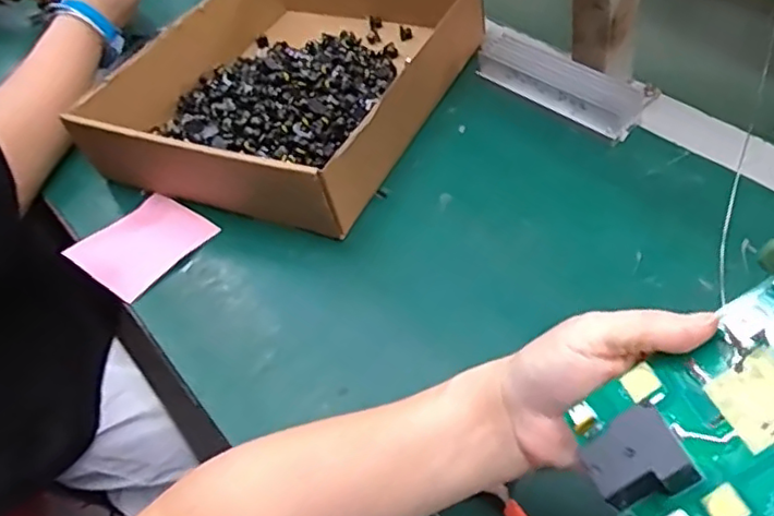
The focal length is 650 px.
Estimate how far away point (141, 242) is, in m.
0.488
